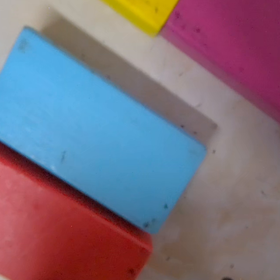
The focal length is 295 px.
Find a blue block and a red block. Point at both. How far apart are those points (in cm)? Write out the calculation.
Blue block: pixel (89, 127), depth ≈ 7.8 cm
Red block: pixel (35, 223), depth ≈ 8.0 cm
Offset across the image ≈ 2.9 cm
Depth offset = 8.0 − 7.8 = 0.2 cm
Straight-line distance = √(offset across the image² + depth offset²) = √(2.9² + 0.2²) = 2.9 cm
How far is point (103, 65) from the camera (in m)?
0.090
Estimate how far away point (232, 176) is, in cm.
9.6
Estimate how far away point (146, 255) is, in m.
0.083
